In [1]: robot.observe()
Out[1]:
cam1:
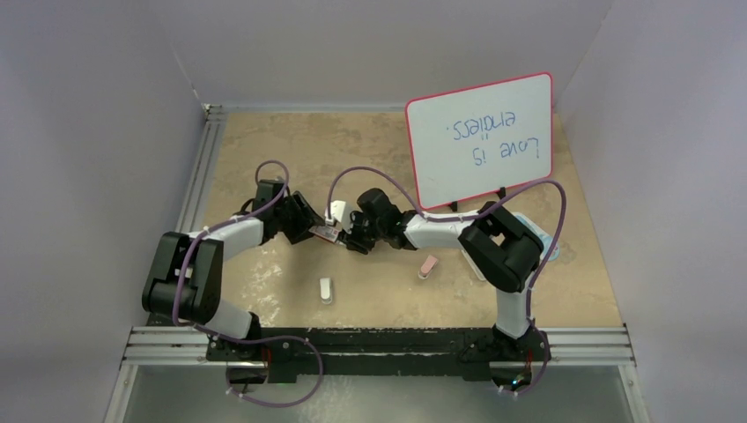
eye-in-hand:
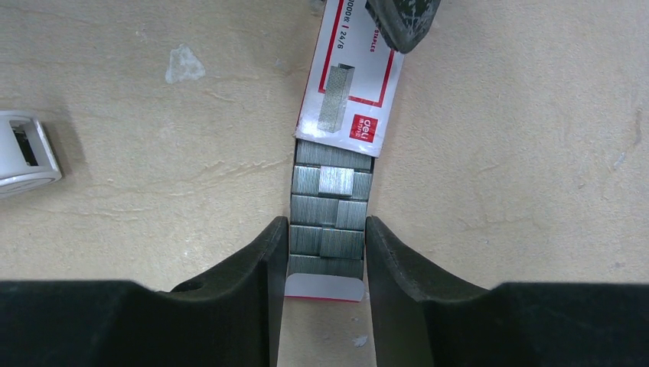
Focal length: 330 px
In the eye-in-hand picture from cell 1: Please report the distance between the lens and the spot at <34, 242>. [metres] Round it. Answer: 0.15
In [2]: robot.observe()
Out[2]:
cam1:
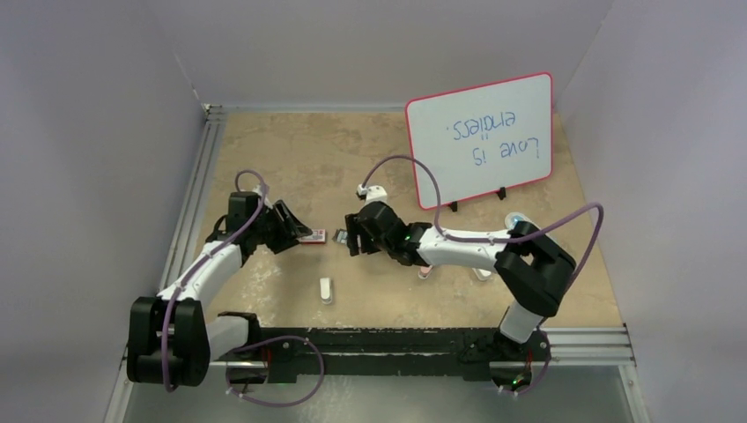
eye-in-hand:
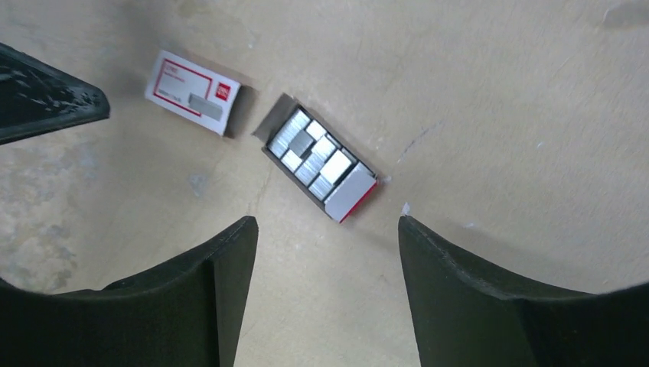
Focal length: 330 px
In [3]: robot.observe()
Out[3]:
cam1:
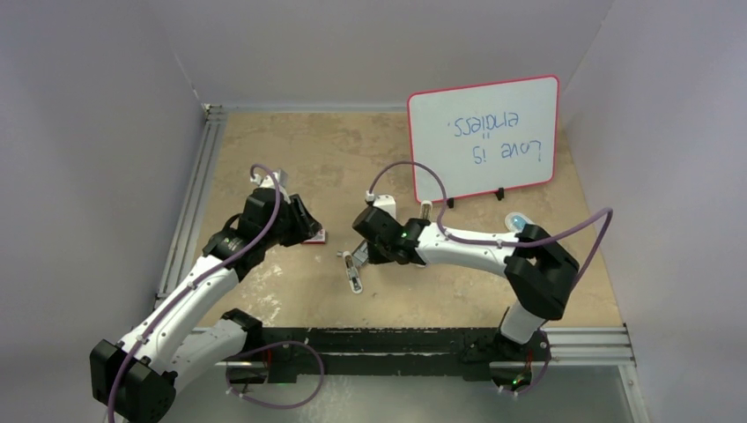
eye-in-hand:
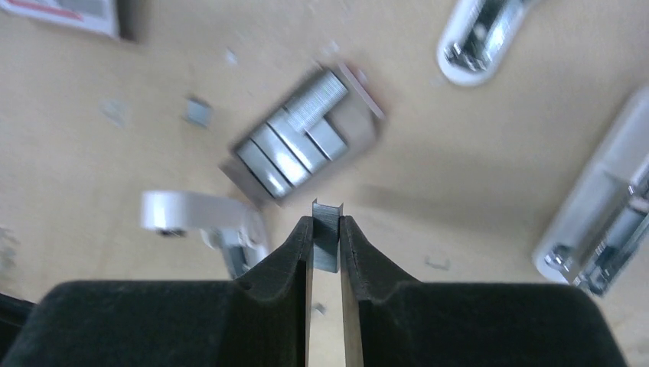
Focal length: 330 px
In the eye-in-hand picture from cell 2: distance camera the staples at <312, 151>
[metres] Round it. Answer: 0.21
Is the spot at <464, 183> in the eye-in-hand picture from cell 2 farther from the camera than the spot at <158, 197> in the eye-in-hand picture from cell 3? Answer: Yep
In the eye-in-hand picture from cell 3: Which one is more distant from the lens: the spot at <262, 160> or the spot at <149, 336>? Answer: spot at <262, 160>
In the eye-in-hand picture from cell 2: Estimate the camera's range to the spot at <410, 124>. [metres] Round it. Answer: 0.20
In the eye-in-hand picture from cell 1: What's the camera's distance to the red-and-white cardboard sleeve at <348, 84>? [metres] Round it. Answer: 0.14
